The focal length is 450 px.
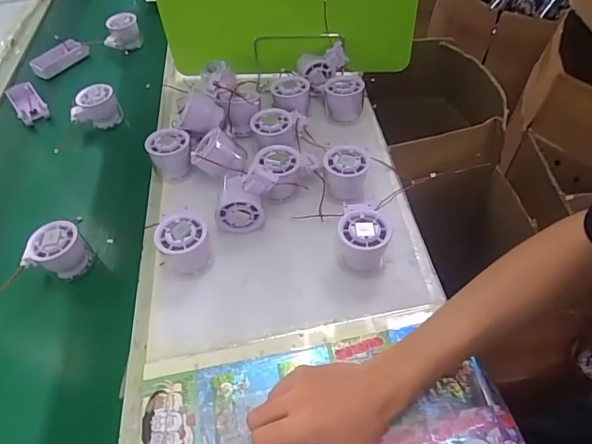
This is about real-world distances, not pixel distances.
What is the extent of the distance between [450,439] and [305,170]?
0.346 meters

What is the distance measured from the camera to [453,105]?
1.221 metres

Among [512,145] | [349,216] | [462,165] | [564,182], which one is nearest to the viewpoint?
[349,216]

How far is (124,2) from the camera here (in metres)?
1.180

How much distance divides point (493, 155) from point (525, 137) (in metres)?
0.230

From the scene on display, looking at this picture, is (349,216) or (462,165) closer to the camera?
(349,216)

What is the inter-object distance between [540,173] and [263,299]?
864mm

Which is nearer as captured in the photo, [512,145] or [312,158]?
[312,158]

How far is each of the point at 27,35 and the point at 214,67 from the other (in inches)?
19.99

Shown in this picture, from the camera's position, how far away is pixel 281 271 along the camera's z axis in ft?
1.757

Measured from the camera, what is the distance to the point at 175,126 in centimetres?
63.8

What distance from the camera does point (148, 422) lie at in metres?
0.424

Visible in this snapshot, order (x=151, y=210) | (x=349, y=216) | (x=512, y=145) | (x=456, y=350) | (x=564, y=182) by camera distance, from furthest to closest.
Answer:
(x=512, y=145), (x=564, y=182), (x=151, y=210), (x=349, y=216), (x=456, y=350)

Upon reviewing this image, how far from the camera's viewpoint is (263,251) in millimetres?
555

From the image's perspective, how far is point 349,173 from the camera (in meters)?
0.557

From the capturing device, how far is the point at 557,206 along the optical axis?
3.561 feet

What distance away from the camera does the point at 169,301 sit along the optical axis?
20.14 inches

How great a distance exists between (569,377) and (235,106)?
716 mm

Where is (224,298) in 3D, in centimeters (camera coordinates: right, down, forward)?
(-8.2, 8.8, 51.6)

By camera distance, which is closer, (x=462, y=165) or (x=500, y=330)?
(x=500, y=330)

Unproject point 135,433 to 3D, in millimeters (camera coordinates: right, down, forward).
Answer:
(-151, 200, 426)

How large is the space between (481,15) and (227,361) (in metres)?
1.419

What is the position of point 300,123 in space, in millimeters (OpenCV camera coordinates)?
(6, -141, 648)
